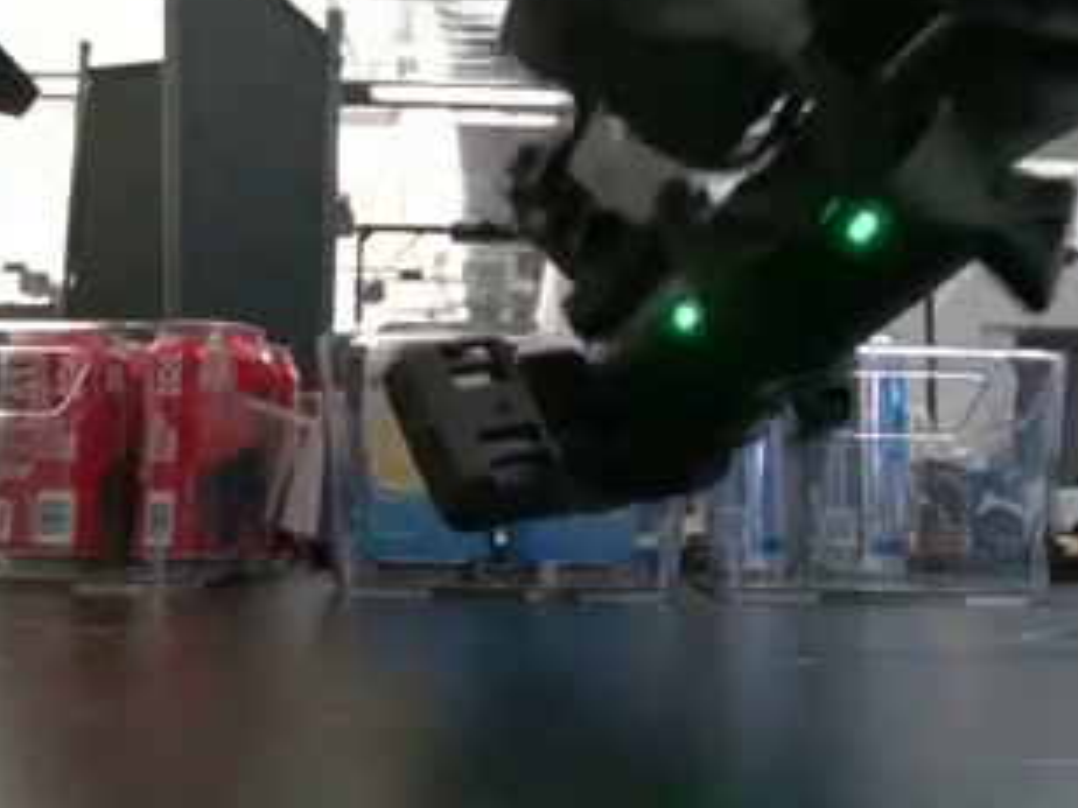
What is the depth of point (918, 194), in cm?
27.7
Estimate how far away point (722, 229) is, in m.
0.316
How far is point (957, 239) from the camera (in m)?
0.279
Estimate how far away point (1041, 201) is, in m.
0.278
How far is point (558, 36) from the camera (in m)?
0.300
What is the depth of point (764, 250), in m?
0.302
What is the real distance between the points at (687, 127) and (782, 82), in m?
0.026
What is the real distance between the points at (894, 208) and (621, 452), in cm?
11.6
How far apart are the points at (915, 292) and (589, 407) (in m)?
0.101
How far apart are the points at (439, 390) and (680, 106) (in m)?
0.100
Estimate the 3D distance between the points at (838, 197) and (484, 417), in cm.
11.0
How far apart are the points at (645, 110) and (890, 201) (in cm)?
6.6
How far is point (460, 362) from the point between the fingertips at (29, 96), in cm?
17.0
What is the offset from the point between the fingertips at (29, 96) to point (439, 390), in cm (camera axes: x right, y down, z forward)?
13.4, 9.5, -4.7
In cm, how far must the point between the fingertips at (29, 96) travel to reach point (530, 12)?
17.2
